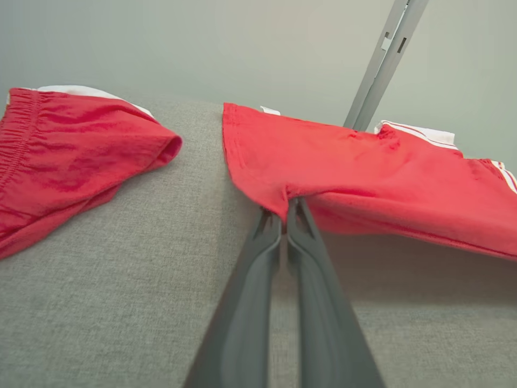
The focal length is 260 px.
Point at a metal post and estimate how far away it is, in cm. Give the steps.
Position in the image: (388, 59)
Endpoints: (371, 56), (396, 68)
Size in the image = √((396 - 371)² + (68 - 56)²) = 28 px
Physical size ≈ 7.3 cm
Depth = focal length × physical size / size in the image = 260 × 7.3 / 28 = 67.8 cm
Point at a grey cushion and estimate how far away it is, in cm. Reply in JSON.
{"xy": [89, 312], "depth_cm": 14.4}
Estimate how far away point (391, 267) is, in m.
0.21
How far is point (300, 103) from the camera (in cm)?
70.4
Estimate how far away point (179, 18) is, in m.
0.57
